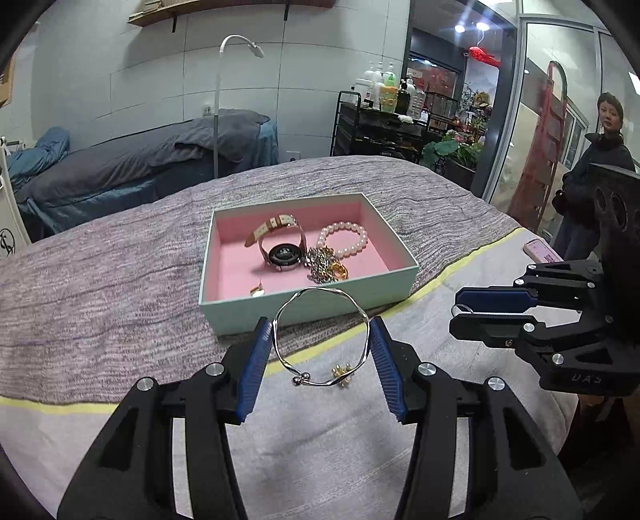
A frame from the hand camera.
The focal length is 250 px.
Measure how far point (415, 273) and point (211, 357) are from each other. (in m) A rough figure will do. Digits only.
0.20
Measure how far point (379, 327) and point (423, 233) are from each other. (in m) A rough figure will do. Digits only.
0.26
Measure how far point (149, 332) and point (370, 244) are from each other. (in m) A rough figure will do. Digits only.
0.28
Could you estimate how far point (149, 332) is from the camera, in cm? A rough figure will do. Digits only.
20
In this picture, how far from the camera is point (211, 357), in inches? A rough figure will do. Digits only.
8
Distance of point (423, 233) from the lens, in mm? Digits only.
334
